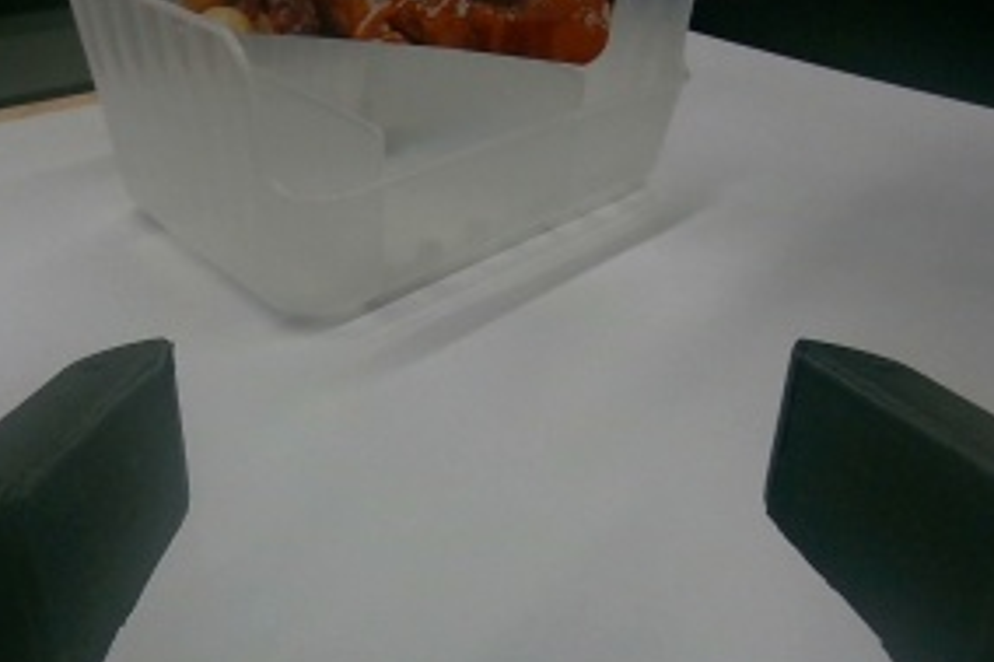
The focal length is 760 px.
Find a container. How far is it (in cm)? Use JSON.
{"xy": [386, 194], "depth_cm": 23.9}
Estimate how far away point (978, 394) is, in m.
0.256
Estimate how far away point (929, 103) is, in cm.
52.6
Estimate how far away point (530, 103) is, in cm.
31.0
